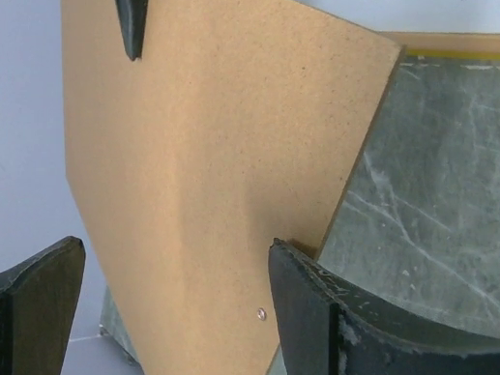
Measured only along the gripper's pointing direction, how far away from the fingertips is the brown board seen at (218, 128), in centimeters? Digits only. 5.1
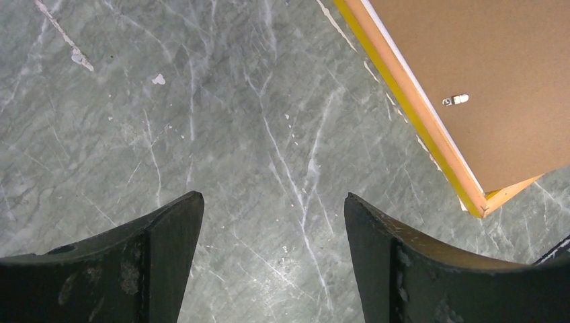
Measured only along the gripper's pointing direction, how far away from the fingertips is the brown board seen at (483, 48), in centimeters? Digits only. 17.1
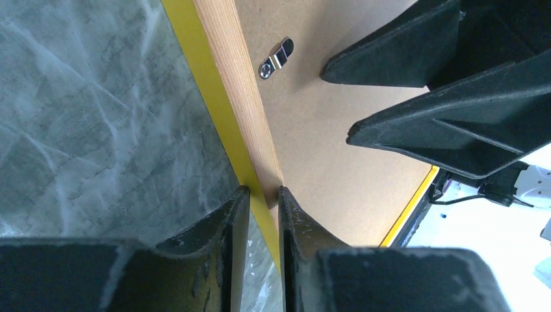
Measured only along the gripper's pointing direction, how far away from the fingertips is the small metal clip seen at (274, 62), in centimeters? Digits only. 3.2
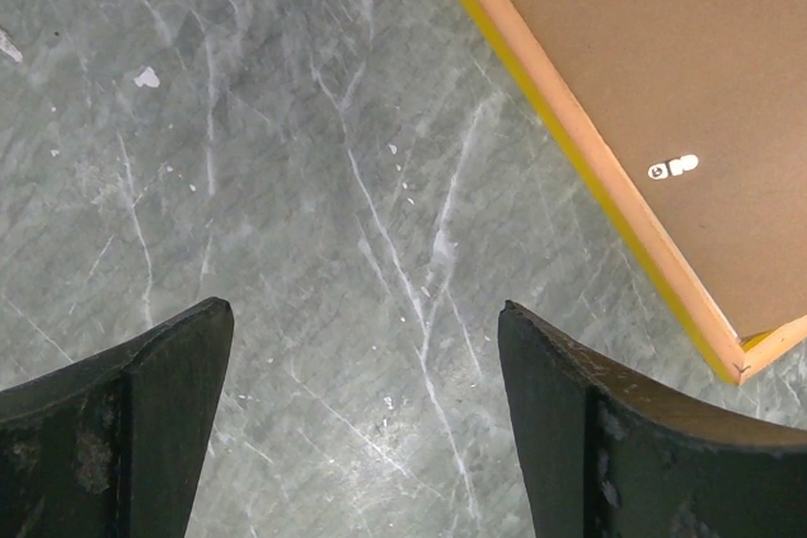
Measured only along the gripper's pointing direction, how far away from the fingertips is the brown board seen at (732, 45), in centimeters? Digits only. 17.0
